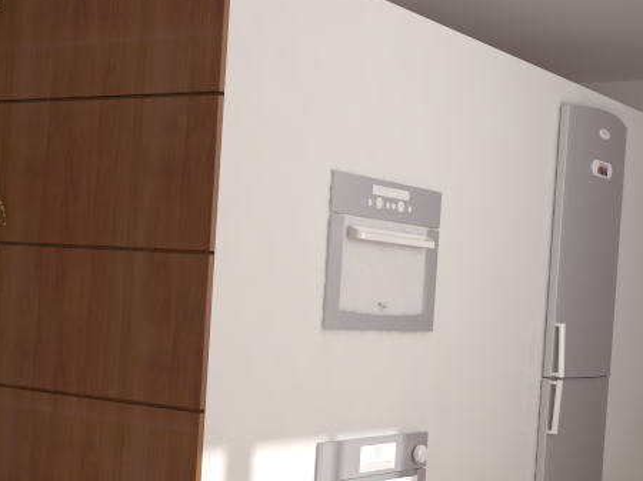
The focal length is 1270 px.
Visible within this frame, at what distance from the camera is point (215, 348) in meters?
3.22

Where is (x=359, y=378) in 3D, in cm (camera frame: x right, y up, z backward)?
(11, -42, -378)

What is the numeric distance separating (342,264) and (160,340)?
2.11 ft

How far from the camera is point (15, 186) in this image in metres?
3.62

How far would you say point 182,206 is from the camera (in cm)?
326

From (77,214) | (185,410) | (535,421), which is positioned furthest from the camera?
(535,421)

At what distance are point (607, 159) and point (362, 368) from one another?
71.5 inches

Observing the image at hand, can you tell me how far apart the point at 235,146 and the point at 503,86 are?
4.96 ft

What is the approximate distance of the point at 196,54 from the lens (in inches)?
129

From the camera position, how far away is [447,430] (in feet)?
13.9

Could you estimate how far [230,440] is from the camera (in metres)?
3.28

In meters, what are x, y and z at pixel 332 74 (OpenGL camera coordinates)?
(0.03, 0.46, -3.62)

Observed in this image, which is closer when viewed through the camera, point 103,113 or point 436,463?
point 103,113

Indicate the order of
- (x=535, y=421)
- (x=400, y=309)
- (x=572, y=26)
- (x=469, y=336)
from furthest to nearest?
(x=572, y=26), (x=535, y=421), (x=469, y=336), (x=400, y=309)

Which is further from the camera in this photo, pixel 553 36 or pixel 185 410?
pixel 553 36

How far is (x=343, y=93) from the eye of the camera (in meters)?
3.66

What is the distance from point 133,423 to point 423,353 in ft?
3.72

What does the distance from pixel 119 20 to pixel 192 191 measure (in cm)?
53

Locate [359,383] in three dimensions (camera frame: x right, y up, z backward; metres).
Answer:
(0.11, -0.43, -3.78)

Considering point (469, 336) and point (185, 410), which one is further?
point (469, 336)

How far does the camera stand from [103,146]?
343 centimetres

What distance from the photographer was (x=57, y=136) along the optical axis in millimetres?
3536

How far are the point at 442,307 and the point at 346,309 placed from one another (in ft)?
1.89
